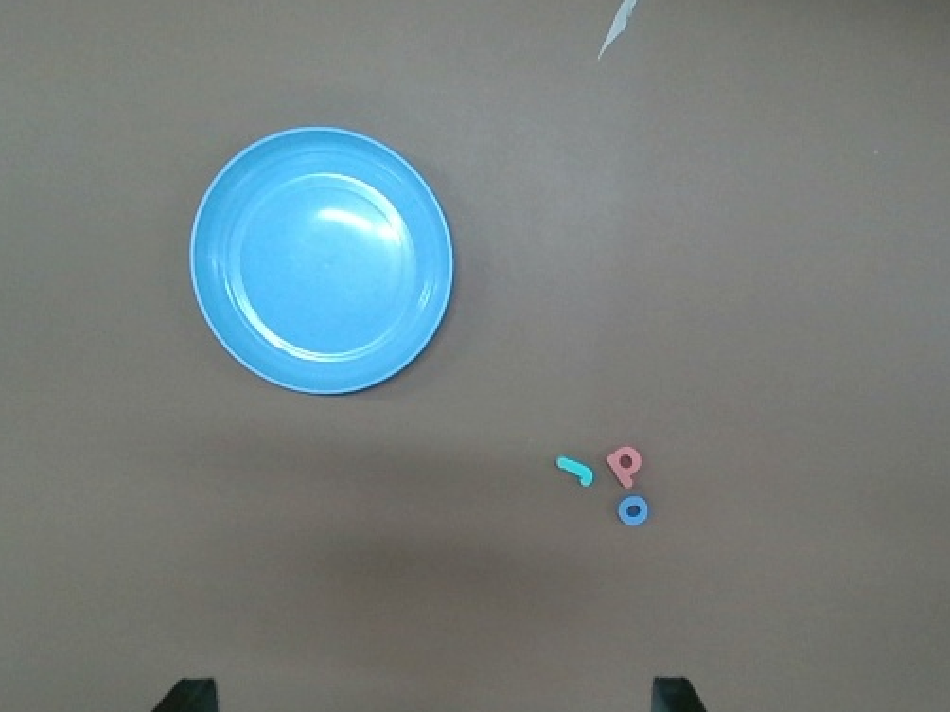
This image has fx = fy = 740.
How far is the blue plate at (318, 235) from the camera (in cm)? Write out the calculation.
Physical span ≈ 20.0 cm
Opposite edges: (321, 127), (321, 392)
Apparent span = 392 − 127 = 265 px
Depth = focal length × physical span ÷ apparent span = 740 × 20.0 ÷ 265 = 55.8 cm
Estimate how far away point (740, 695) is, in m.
0.644
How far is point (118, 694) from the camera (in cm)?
63.6
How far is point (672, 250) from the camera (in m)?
0.584
